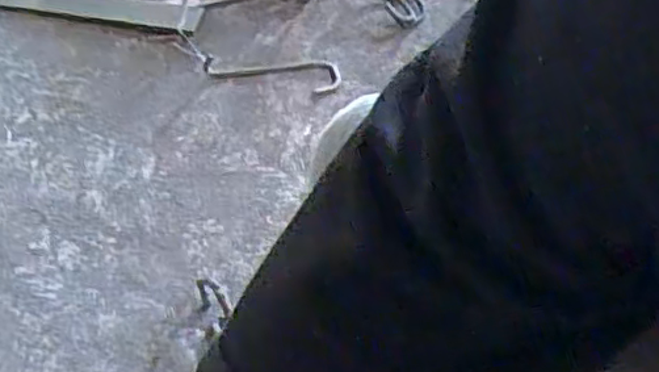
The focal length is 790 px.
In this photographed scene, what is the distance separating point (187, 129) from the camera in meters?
1.108

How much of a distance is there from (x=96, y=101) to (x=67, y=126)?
5.4 cm

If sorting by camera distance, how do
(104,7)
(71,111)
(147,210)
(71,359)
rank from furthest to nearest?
(104,7) → (71,111) → (147,210) → (71,359)

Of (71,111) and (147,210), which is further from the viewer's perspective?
(71,111)

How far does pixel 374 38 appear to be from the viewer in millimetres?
1205

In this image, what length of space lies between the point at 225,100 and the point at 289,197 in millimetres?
196

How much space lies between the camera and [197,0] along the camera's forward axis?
4.096 feet

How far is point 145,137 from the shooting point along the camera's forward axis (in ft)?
3.618

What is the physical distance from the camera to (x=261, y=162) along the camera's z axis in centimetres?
106.9

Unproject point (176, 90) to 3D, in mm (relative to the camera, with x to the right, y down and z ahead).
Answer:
(-222, -140, 1150)

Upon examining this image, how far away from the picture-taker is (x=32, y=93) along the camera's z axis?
1.170 m

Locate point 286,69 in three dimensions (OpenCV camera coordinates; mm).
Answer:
(-63, -172, 1162)

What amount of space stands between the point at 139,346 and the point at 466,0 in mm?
746

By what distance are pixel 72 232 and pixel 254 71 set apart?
0.359 m

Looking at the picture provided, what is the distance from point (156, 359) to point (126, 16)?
1.910 ft

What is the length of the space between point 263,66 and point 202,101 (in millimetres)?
113

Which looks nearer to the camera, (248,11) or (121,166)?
(121,166)

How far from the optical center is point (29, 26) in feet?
4.084

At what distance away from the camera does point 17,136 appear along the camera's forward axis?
1126mm

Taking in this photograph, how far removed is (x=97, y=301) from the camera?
962mm

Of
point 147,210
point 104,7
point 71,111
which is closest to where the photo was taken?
point 147,210

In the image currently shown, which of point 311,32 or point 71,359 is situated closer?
point 71,359

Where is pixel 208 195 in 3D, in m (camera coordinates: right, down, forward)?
(-0.159, 0.012, 1.040)
